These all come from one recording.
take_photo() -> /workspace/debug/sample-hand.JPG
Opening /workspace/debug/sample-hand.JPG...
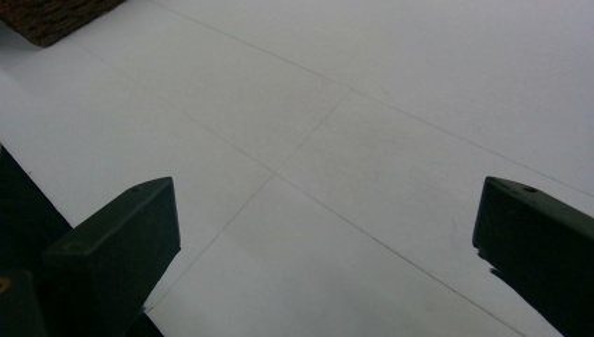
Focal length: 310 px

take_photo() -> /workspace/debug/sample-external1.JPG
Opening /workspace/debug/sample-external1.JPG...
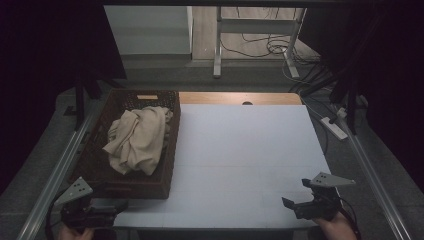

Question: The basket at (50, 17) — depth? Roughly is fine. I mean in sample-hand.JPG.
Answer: 12 inches

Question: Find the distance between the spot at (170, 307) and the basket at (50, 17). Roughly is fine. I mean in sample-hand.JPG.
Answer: 13 inches

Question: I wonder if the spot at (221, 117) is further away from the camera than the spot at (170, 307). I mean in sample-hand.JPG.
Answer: Yep

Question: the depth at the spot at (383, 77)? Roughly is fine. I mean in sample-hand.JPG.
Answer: 10 inches

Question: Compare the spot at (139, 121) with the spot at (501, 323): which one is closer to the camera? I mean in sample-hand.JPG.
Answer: The spot at (501, 323)

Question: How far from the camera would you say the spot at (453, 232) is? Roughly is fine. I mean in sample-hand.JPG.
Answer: 7 inches

